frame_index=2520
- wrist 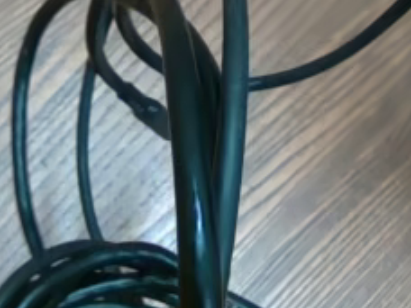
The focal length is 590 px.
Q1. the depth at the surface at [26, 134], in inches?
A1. Approx. 13.7 inches

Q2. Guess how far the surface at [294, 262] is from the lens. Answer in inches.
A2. Approx. 14.0 inches

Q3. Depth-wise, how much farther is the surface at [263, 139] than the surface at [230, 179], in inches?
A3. Approx. 11.6 inches

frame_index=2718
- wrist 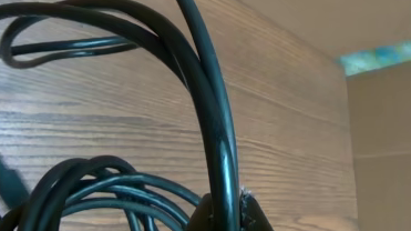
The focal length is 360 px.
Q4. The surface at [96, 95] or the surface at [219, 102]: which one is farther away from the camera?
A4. The surface at [96, 95]

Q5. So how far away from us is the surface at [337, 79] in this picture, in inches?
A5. Approx. 34.7 inches

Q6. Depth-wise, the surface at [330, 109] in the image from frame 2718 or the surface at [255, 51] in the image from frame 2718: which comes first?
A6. The surface at [255, 51] in the image from frame 2718

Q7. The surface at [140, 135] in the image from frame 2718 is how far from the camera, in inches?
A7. Approx. 18.1 inches

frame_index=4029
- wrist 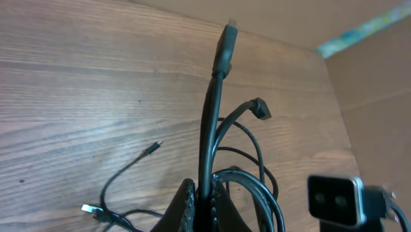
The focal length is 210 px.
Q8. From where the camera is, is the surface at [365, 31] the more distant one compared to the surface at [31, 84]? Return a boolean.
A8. True

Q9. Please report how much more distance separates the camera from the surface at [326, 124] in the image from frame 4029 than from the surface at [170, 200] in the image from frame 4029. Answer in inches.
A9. Approx. 13.4 inches

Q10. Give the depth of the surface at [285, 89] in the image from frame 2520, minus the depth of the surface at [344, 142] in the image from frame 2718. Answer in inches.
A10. -18.5 inches

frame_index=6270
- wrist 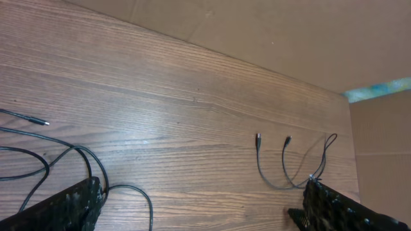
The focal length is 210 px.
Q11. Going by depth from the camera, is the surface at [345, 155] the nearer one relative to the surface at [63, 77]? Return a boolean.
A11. False

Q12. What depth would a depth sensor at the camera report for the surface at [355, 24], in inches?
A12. Approx. 18.1 inches

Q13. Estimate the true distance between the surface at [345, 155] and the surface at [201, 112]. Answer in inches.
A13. Approx. 24.7 inches

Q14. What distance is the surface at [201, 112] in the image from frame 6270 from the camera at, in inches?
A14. Approx. 21.0 inches

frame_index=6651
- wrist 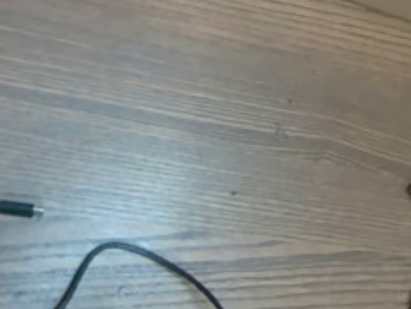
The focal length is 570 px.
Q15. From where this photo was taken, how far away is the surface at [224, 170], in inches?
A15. Approx. 19.9 inches

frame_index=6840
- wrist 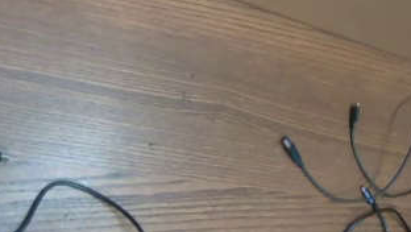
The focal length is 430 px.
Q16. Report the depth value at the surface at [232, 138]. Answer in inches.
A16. Approx. 21.8 inches

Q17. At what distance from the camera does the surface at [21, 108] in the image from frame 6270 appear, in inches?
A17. Approx. 14.4 inches

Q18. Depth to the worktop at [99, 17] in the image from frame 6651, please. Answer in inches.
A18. Approx. 19.8 inches

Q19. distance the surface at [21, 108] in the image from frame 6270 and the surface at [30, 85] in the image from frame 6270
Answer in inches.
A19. Approx. 1.8 inches

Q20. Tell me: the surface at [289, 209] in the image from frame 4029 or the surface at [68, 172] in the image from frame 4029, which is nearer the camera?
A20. The surface at [68, 172] in the image from frame 4029

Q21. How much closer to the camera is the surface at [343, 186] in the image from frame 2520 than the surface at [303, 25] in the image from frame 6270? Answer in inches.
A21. 4.0 inches

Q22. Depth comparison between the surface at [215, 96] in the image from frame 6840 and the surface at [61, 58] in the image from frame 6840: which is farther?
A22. The surface at [215, 96] in the image from frame 6840

